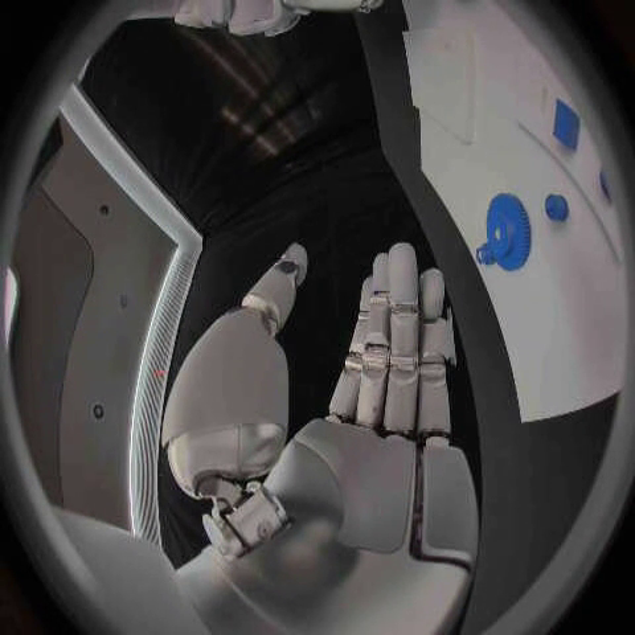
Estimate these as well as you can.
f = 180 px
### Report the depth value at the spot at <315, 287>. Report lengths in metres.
Estimated at 0.854 metres.

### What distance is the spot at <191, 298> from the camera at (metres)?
Roughly 1.330 metres from the viewpoint.

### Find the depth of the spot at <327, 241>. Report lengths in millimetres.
Its depth is about 905 millimetres.

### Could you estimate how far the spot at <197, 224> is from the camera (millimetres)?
1381 millimetres or so.

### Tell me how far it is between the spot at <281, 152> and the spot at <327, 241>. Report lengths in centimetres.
It's about 68.9 centimetres.

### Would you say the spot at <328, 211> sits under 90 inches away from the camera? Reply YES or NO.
YES

